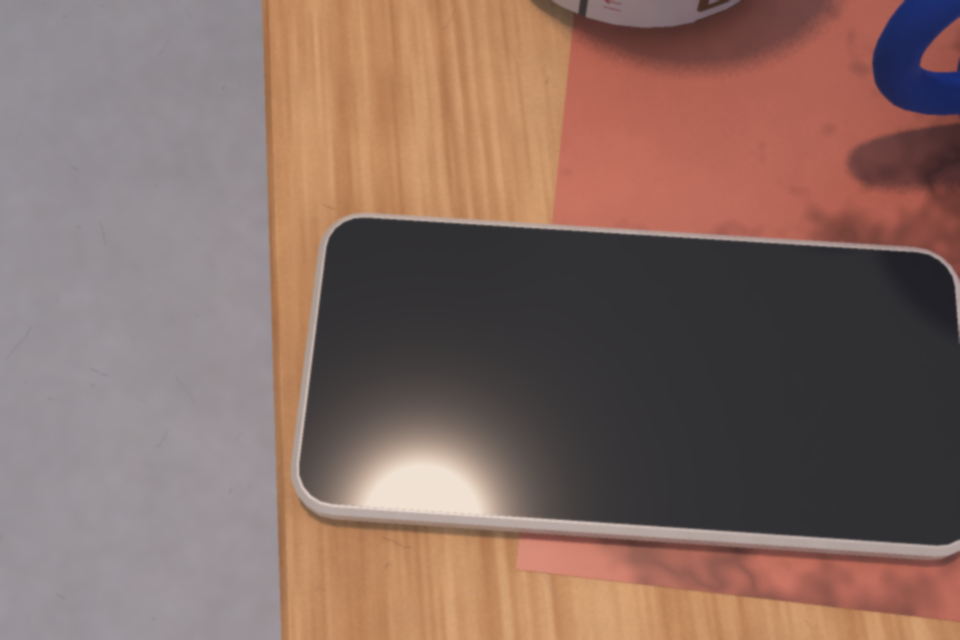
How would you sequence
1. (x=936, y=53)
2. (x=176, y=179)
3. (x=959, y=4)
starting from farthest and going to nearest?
(x=176, y=179)
(x=936, y=53)
(x=959, y=4)

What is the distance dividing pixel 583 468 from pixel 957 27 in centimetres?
15.6

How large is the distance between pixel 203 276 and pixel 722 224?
2.688 feet

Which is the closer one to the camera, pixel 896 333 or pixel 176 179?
pixel 896 333

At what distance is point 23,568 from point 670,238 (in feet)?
2.715

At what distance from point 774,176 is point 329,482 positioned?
13.2 centimetres

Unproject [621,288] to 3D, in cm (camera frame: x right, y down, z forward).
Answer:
(3.3, -0.7, 27.1)

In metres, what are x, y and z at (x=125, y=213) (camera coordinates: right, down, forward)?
(-0.322, -0.097, 1.067)

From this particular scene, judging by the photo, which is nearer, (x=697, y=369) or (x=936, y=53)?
(x=697, y=369)

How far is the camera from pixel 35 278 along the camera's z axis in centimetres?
104.5

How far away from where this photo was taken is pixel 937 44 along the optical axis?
11.95 inches

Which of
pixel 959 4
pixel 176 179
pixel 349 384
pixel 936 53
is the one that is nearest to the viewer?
pixel 959 4

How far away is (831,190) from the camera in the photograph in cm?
28.9

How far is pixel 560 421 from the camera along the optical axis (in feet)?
0.852

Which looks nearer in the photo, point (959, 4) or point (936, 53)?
point (959, 4)

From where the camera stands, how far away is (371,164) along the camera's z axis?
29.2 cm

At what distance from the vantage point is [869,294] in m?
0.270

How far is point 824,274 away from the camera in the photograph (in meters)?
0.272

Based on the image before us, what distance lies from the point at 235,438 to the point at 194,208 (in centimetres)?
22.2

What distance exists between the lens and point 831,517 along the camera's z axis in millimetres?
252

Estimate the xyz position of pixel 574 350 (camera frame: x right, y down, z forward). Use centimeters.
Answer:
(2.1, 0.7, 26.5)

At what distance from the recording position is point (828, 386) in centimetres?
26.2

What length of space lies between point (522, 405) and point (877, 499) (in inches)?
3.12
